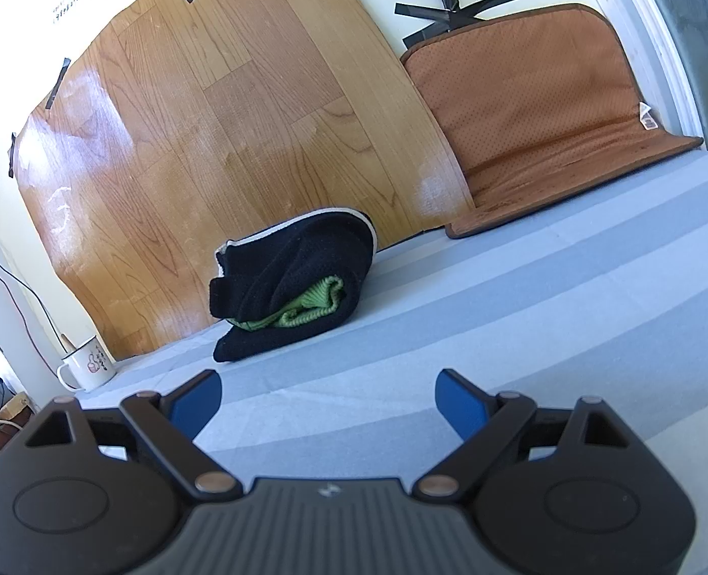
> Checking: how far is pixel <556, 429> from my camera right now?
8.0 cm
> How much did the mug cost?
The photo can't tell me that.
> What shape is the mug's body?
Roughly cylindrical
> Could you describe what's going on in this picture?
A dark folded garment with a bit of green showing rests on a blue and white striped surface, with a white mug off to the left. Behind them stand a wood-patterned panel and a brown padded piece, with strips of black tape near their edges. The dark jaws of a gripper with blue inner pads reach in from the bottom.
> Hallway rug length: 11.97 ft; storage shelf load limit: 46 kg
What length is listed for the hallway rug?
The hallway rug is listed as 11.97 ft long.
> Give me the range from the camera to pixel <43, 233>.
57.8 cm
